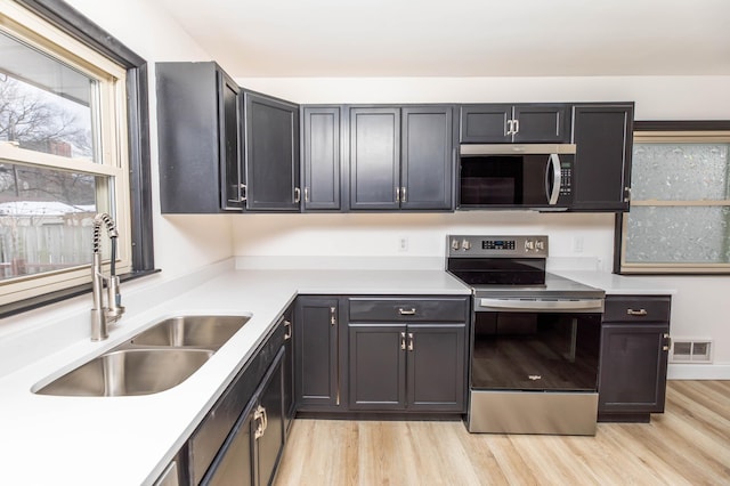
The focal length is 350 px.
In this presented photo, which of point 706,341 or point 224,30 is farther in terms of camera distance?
point 706,341

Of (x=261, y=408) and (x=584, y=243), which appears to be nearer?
(x=261, y=408)

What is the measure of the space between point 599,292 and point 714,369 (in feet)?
5.63

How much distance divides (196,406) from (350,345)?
4.49 feet

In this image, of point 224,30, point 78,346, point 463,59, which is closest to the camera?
point 78,346

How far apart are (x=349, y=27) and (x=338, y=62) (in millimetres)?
447

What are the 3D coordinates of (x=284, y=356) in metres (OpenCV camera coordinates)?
(-0.42, 0.59, 1.81)

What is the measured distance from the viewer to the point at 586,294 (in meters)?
2.04

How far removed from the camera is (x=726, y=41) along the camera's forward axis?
212 cm

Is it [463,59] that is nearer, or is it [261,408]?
[261,408]

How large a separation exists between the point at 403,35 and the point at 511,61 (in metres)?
0.85

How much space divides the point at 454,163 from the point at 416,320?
1.06 meters

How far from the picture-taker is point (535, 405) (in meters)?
2.09

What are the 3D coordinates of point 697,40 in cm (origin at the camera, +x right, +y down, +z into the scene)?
(200, -122, 211)

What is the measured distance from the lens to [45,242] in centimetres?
125

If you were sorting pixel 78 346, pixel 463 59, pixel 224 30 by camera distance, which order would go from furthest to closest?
pixel 463 59, pixel 224 30, pixel 78 346

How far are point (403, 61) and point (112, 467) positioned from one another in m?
2.48

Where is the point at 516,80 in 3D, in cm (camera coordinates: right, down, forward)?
(115, -124, 267)

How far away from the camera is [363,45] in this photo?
7.03ft

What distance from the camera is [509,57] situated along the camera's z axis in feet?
7.64

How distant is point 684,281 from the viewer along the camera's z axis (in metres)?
2.75

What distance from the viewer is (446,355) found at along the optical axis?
7.03ft

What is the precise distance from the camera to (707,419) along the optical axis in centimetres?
226
